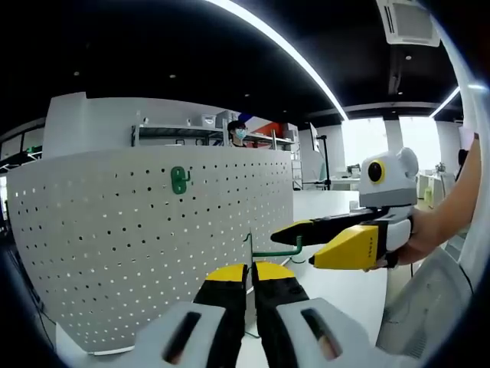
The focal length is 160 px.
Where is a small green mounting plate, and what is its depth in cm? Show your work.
Location: (178, 174)
Edge pixels: (180, 166), (180, 193)
Span in the image = 193 - 166 = 27 px
True span ≈ 4.4 cm
Distance from the camera = focal length · true span / span in the image = 160 · 4.4 / 27 = 26.1 cm
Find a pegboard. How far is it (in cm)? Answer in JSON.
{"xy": [116, 248], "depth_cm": 16.7}
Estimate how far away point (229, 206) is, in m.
0.33
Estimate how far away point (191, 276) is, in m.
0.26
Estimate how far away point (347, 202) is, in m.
1.21
